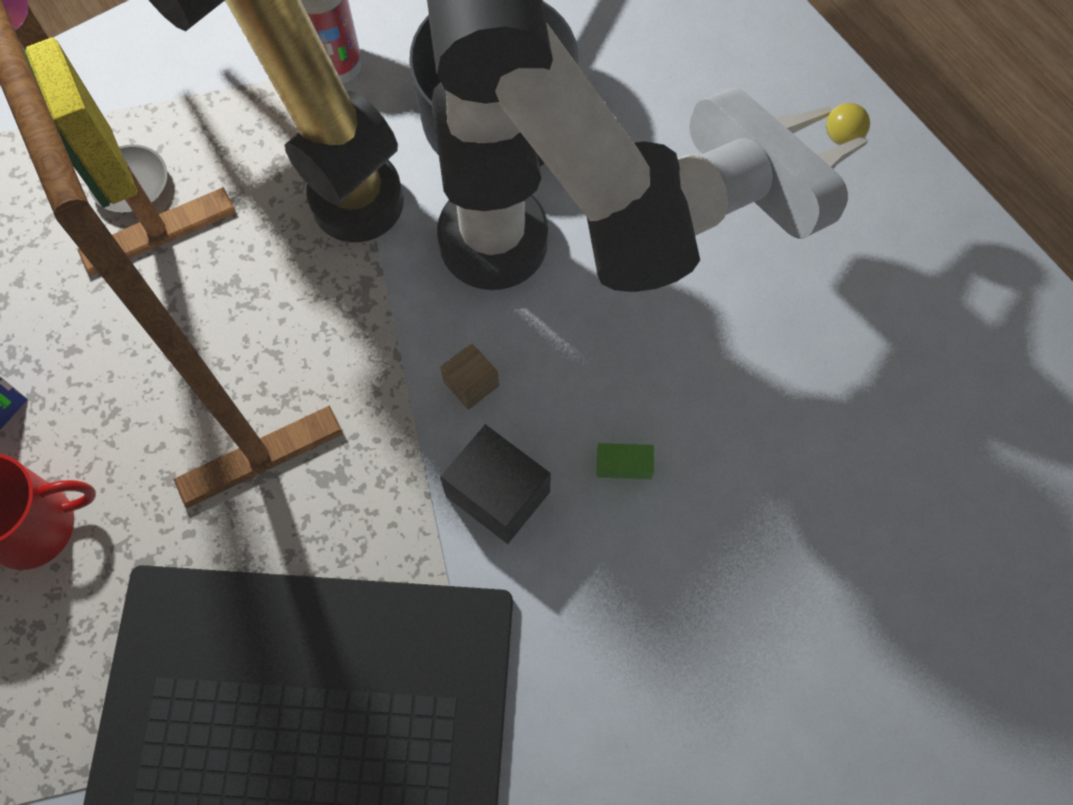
The estimated distance from the cube at column 469, row 376 to the laptop at column 302, row 692 is 321 mm.
The cube at column 469, row 376 is at a depth of 1027 mm.
The laptop at column 302, row 692 lies at roughly 947 mm from the camera.
The ball at column 848, row 122 lies at roughly 995 mm from the camera.
